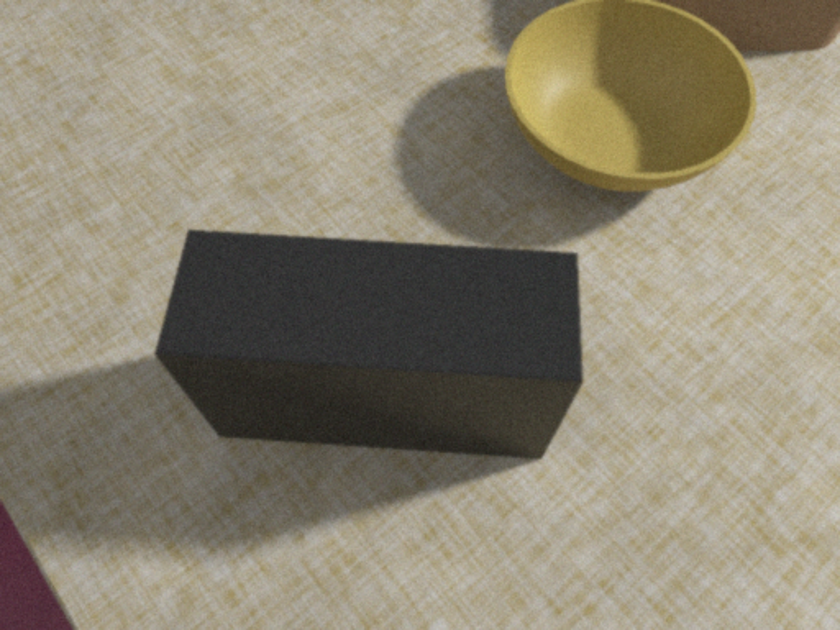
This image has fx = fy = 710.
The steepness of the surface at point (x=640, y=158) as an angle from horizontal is 1°.
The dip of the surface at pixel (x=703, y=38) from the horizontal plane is 74°.
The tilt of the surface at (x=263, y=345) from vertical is 90°.
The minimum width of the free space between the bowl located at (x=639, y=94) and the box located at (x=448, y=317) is 8.1 cm.
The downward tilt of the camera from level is 62°.
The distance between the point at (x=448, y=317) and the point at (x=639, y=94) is 23.7 cm.
